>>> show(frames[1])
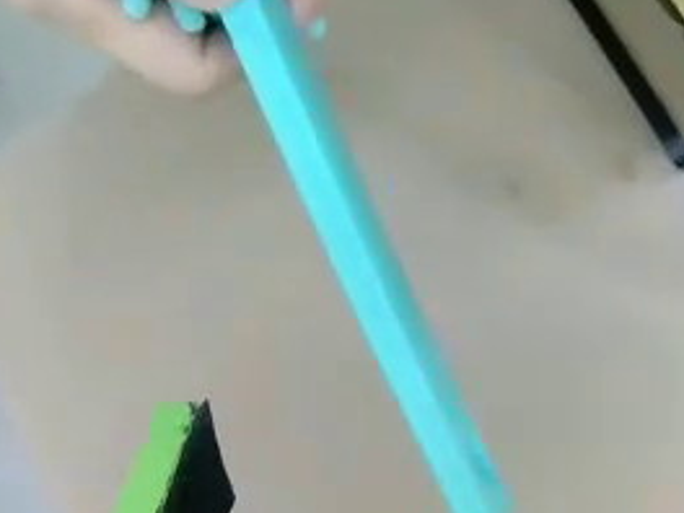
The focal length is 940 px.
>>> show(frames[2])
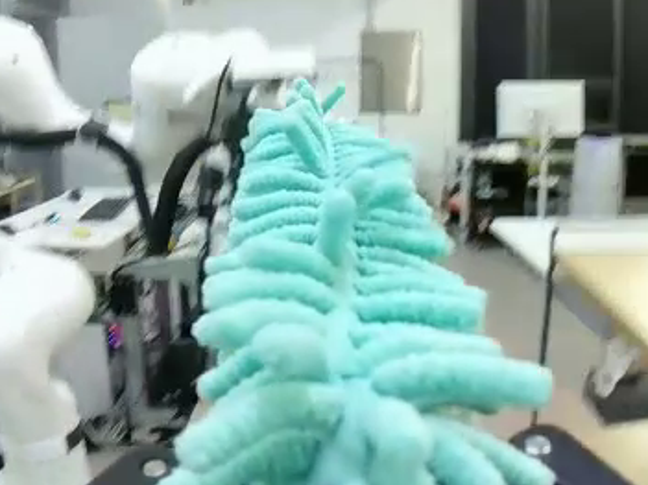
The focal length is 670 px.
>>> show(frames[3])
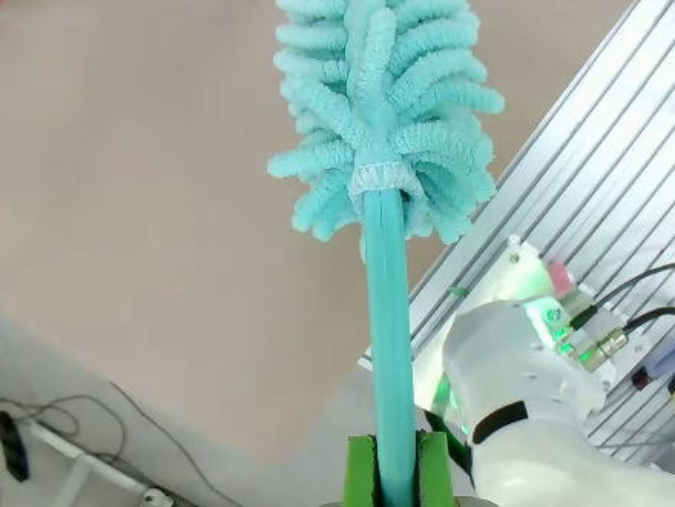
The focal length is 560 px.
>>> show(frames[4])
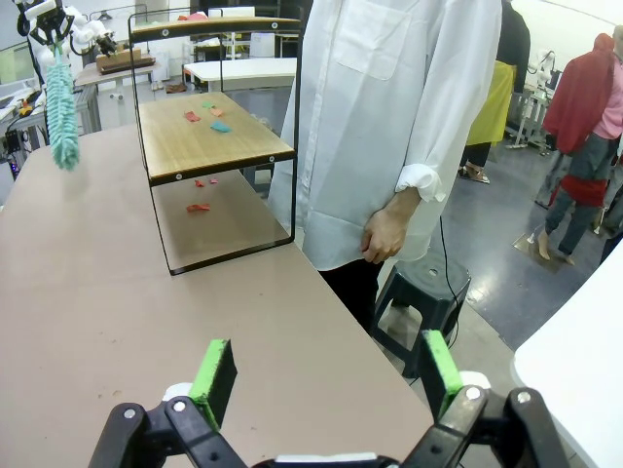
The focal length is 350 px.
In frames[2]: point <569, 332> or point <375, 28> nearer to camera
point <569, 332>

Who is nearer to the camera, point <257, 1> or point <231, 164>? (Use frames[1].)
point <257, 1>

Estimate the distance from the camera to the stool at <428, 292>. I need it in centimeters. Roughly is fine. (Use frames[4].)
approx. 119 centimeters

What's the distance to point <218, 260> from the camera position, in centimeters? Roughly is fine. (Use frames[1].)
approx. 50 centimeters

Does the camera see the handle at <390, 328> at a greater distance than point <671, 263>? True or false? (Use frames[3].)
false

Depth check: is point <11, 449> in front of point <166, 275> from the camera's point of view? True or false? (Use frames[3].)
false

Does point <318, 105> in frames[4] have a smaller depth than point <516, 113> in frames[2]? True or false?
true

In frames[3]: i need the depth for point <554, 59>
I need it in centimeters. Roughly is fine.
approx. 39 centimeters

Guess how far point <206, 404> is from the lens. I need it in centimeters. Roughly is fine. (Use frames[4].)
approx. 10 centimeters

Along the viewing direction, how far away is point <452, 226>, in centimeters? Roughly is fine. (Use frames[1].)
approx. 47 centimeters

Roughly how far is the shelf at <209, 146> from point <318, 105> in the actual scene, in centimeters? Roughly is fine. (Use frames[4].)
approx. 24 centimeters

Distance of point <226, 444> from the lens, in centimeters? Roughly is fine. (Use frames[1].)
approx. 50 centimeters

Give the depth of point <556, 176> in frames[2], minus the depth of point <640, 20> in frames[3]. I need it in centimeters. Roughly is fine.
498 centimeters

